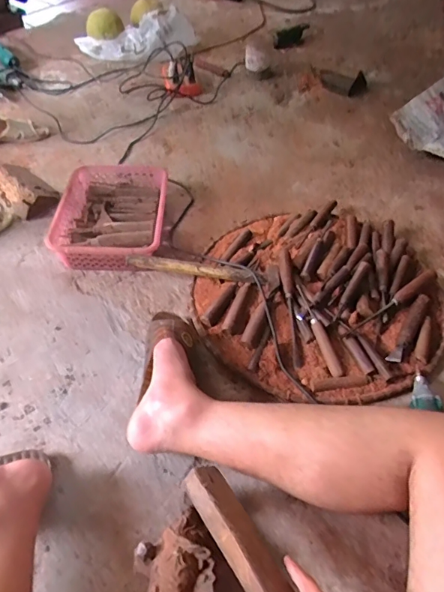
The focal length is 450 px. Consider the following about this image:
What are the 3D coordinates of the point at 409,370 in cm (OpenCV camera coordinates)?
(33.2, 13.2, 79.2)

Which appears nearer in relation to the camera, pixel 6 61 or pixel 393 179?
pixel 393 179

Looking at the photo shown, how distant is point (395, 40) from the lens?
139.5 centimetres

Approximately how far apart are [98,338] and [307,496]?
0.460 metres

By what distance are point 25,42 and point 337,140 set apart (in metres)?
1.022

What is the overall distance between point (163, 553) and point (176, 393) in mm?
205

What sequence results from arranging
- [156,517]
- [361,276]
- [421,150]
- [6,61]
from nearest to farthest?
[156,517] → [361,276] → [421,150] → [6,61]

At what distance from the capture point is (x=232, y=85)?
1336 millimetres

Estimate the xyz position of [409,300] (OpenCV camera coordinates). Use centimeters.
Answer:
(36.4, 0.9, 87.1)

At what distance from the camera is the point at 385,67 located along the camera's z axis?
132.4cm

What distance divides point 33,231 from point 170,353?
1.707 ft

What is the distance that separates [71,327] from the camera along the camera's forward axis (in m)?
0.846

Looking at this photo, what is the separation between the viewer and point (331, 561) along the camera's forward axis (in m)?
0.609

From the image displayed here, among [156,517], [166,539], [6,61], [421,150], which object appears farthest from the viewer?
[6,61]

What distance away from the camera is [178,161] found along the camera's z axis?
1.173 metres

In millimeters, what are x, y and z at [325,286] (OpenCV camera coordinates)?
(200, -18, 869)

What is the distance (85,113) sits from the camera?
127.6 centimetres

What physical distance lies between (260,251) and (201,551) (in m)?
0.593

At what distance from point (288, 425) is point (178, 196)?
2.193ft

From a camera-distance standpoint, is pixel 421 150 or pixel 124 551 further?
pixel 421 150

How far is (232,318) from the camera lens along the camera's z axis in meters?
0.843

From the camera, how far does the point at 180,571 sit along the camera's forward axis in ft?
1.735

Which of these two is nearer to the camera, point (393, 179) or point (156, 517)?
point (156, 517)
